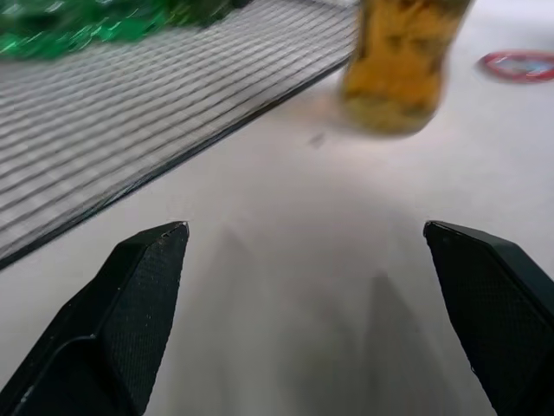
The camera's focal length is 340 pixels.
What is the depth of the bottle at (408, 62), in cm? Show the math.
Actual size ≈ 4.5 cm
Endpoints: (354, 50), (443, 71)
Apparent size = sqrt((443 - 354)^2 + (71 - 50)^2) = 91 px
Distance = focal length * actual size / apparent size = 340 * 4.5 / 91 = 16.8 cm
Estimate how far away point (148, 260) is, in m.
0.074
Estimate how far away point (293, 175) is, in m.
0.161
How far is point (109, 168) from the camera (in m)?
0.161
